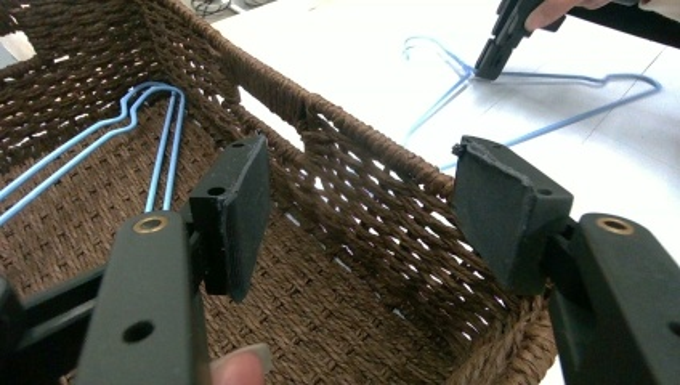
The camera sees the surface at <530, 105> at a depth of 14.8 inches.
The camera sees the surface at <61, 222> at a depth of 10.1 inches.
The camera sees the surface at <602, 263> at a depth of 2.5 inches.
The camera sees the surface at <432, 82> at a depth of 15.6 inches.
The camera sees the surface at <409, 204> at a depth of 6.5 inches.
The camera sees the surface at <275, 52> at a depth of 16.8 inches.
